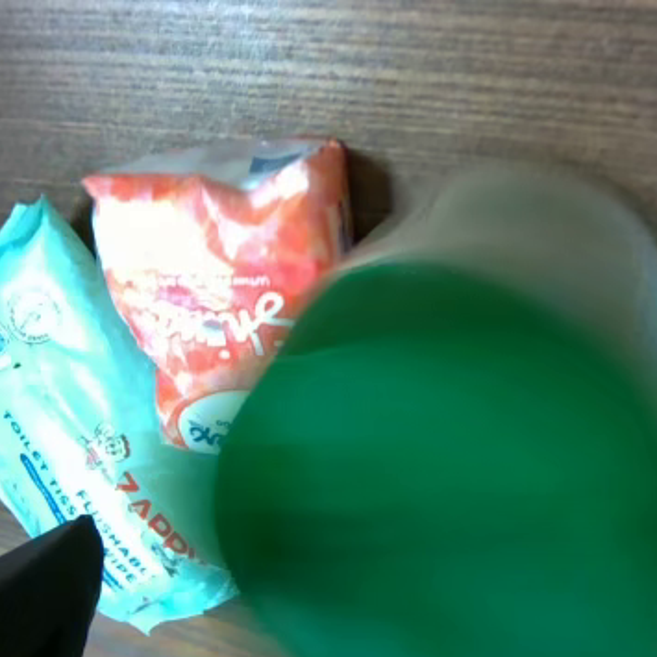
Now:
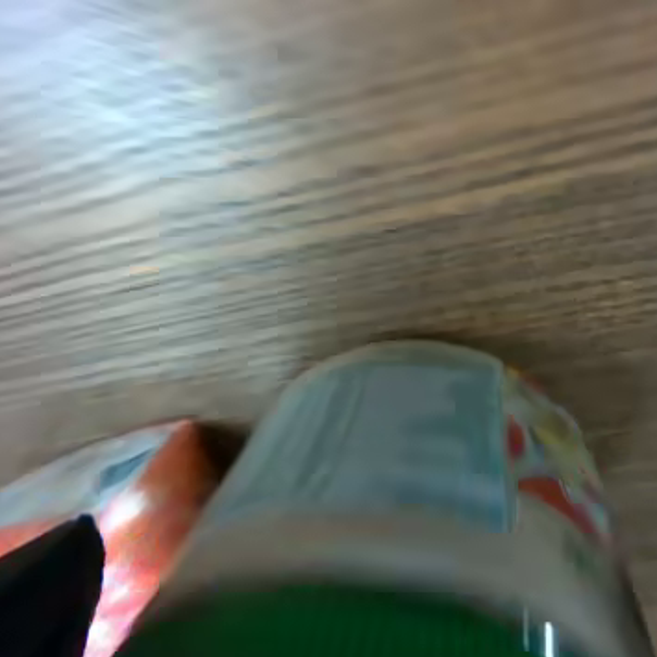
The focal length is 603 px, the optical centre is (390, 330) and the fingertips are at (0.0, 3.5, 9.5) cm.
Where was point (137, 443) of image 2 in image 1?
[284, 147]
